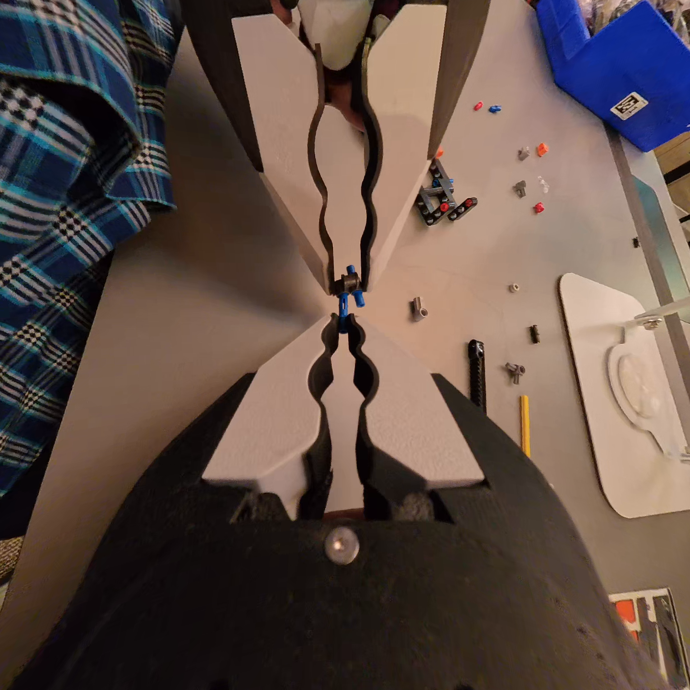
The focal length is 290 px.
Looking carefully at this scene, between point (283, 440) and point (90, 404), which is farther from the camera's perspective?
point (90, 404)

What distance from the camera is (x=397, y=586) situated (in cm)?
4.5

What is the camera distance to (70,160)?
0.203 ft

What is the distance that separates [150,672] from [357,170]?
253 millimetres

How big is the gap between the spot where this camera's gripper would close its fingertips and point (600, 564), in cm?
26.5

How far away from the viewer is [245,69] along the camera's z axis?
94 millimetres

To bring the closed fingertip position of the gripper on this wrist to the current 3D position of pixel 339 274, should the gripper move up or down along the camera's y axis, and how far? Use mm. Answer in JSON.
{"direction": "up", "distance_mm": 31}

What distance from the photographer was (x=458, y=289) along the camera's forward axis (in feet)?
0.756

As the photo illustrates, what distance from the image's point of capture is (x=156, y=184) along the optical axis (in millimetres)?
105

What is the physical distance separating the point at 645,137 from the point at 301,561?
799mm

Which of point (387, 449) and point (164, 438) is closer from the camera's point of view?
point (387, 449)

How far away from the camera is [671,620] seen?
22.9 centimetres

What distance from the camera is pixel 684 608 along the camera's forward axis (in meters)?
0.240

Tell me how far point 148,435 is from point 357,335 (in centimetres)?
9.9

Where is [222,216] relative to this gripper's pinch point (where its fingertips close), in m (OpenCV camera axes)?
(-0.070, -0.058, 0.012)

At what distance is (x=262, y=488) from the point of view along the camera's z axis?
0.063 m

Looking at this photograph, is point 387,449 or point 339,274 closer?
point 387,449

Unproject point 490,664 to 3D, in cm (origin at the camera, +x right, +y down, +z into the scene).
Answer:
(1.9, 4.2, 3.8)

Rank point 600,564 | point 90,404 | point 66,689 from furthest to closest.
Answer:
point 600,564 > point 90,404 > point 66,689

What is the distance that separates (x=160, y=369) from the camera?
0.133 metres

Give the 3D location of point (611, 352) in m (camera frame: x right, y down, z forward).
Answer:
(0.264, 0.007, 0.287)

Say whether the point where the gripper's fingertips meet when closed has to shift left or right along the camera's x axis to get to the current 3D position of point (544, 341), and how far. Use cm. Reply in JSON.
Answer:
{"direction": "right", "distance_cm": 17.8}

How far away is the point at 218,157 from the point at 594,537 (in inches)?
14.62

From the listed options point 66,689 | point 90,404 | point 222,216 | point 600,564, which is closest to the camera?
point 66,689

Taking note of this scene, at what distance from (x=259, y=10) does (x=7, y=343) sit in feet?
0.499

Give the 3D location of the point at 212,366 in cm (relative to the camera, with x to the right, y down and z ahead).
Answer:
(-6.5, 1.0, 14.2)
